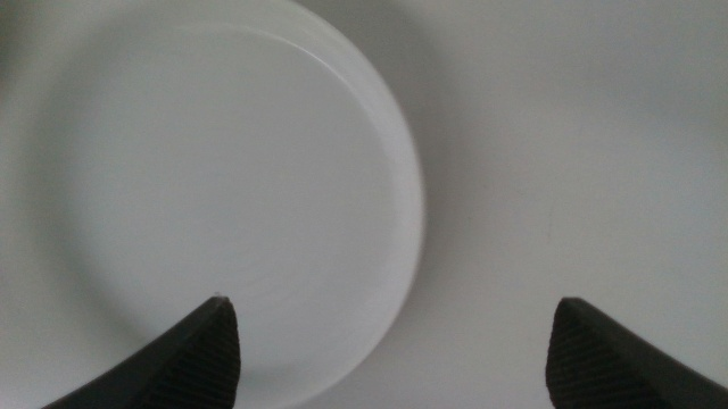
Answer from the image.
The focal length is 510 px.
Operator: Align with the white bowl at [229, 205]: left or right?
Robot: Left
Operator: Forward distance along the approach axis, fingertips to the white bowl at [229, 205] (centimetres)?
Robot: 12.0cm
